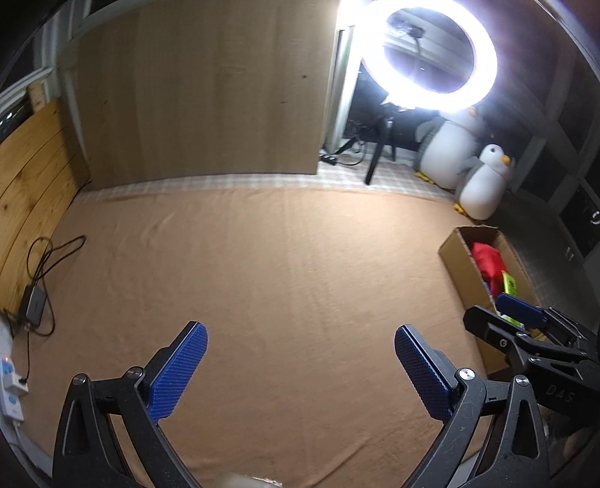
(1) what is distance between the open cardboard box @ 455,259 and the red pouch @ 485,263
Solution: 6.9 centimeters
(2) Depth of the open cardboard box @ 455,259 from the viewer?
Solution: 34.0 centimeters
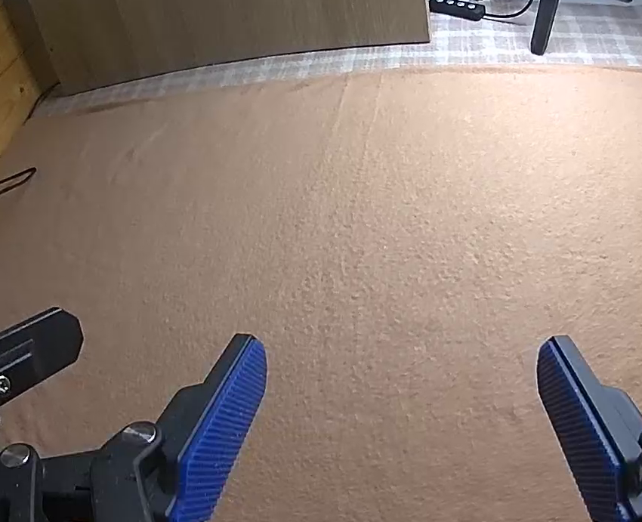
(3) what is distance between the spot at 17,277 and the spot at 93,337
Solution: 16.1 centimeters
(4) Depth of the spot at 477,302 from the viewer?
Solution: 27.7 centimeters
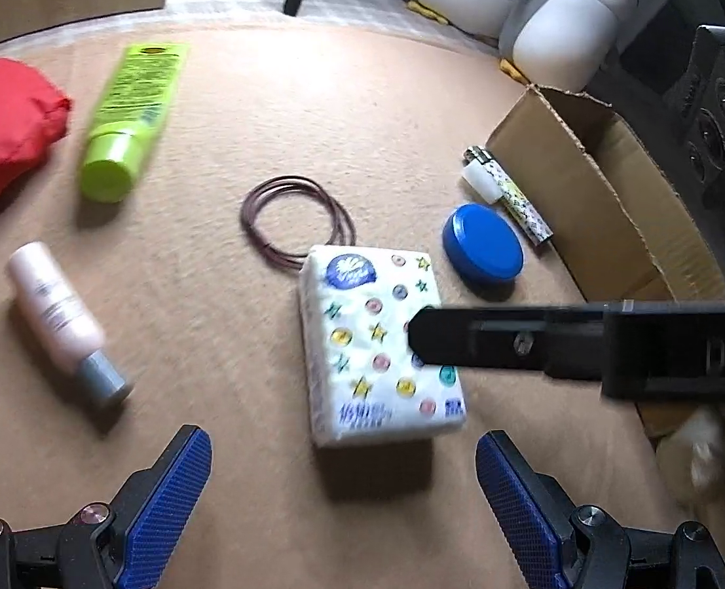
(5) what is distance between the tissue pack @ 375,345 and the spot at 331,521
Solution: 6.9 centimeters
(6) Depth of the tissue pack @ 375,345 from the viewer?
Solution: 14.4 centimeters
